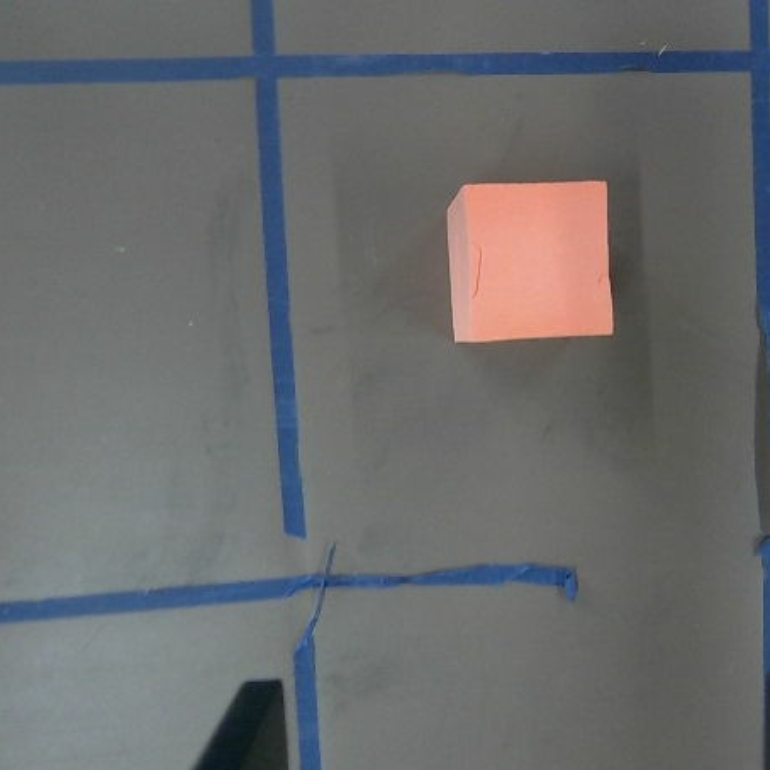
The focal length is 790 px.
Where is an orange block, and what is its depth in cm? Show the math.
Pixel: (528, 245)
Edge pixels: (525, 183), (533, 336)
Span in pixels = sqrt((533 - 525)**2 + (336 - 183)**2) = 153 px
True span ~ 6.0 cm
Distance = focal length * true span / span in pixels = 790 * 6.0 / 153 = 31.0 cm
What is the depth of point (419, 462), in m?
0.375
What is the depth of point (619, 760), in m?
0.401
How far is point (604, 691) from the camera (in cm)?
39.7
